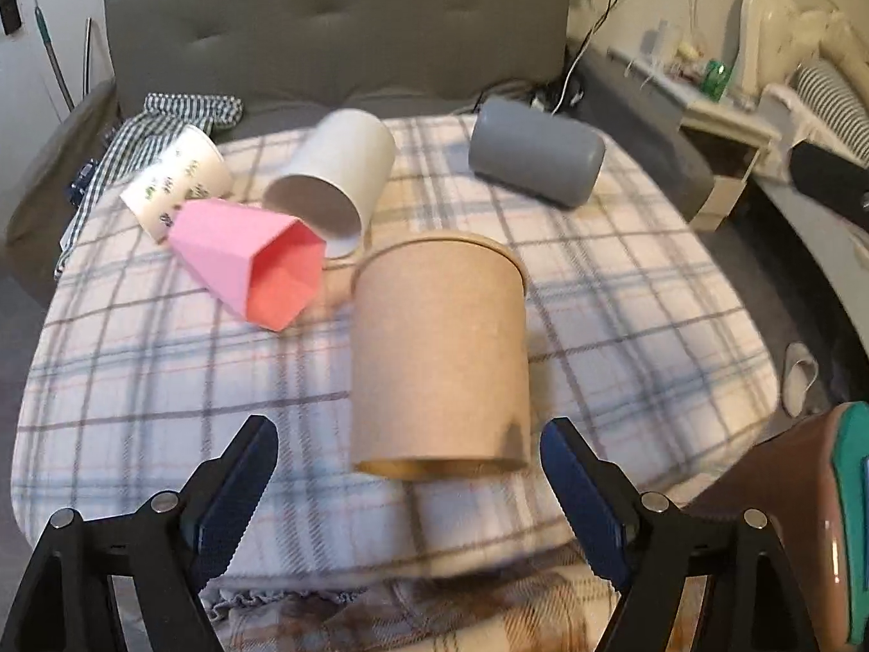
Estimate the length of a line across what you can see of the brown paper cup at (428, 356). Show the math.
Actual size: about 7.1 cm
Opposite edges: (350, 357), (527, 356)
Size in the image = sqrt((527 - 350)^2 + (357 - 356)^2) = 177 px
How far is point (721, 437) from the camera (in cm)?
18.4
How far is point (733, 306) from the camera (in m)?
0.248
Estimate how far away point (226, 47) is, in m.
0.679
